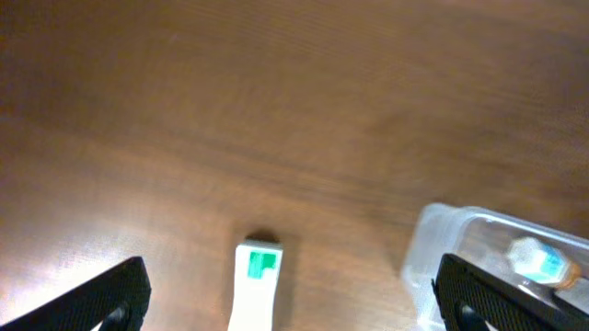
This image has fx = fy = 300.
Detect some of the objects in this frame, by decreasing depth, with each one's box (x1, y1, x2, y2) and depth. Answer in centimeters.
1. clear plastic container: [401, 203, 589, 331]; 36.3 cm
2. small white bottle: [506, 237, 581, 289]; 33.5 cm

